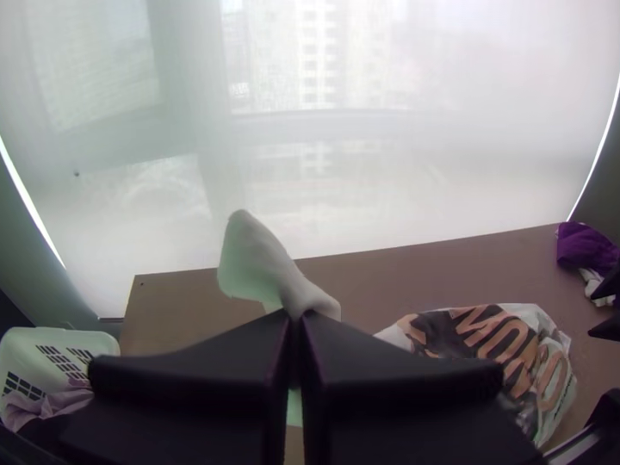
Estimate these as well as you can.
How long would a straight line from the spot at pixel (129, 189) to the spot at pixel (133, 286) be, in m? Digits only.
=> 0.225
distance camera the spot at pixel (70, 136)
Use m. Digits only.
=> 0.463
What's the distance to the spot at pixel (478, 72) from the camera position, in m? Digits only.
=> 0.524
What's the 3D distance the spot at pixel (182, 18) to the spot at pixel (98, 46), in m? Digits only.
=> 0.173
